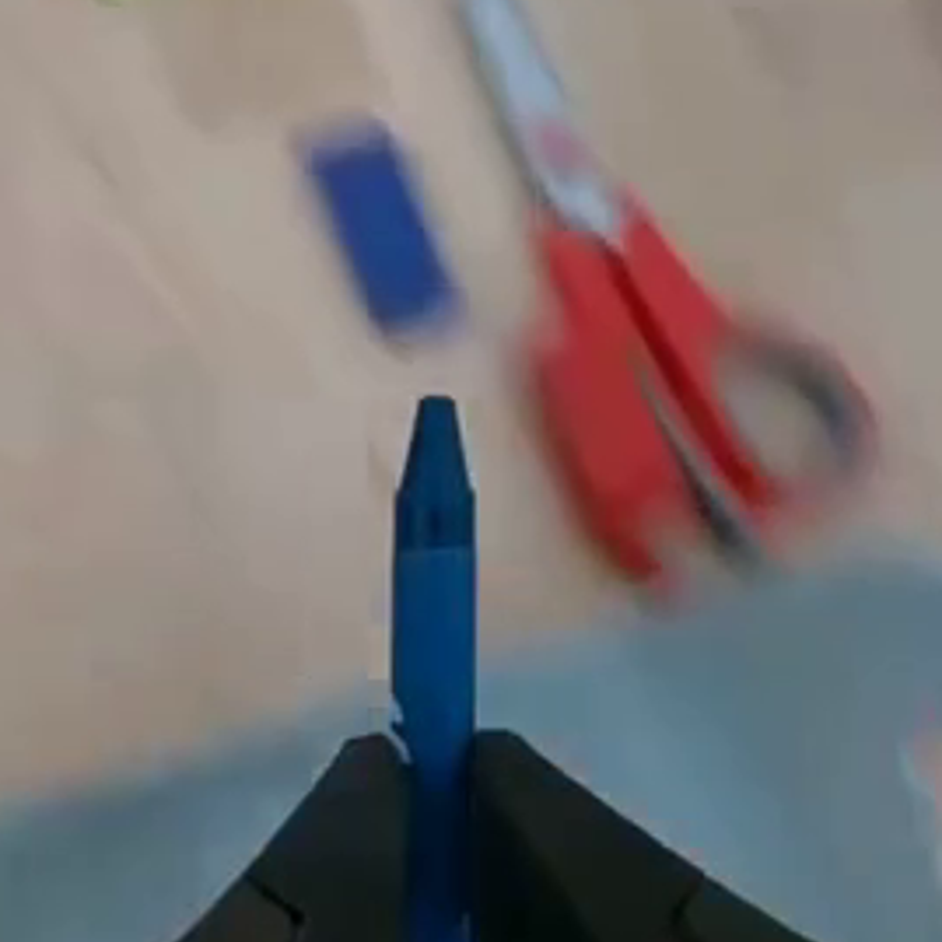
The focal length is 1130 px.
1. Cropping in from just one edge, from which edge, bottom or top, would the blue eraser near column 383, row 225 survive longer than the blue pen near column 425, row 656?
bottom
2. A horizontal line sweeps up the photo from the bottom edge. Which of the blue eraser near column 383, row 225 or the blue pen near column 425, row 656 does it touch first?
the blue pen
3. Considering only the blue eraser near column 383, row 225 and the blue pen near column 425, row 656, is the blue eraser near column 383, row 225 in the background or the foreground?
the background
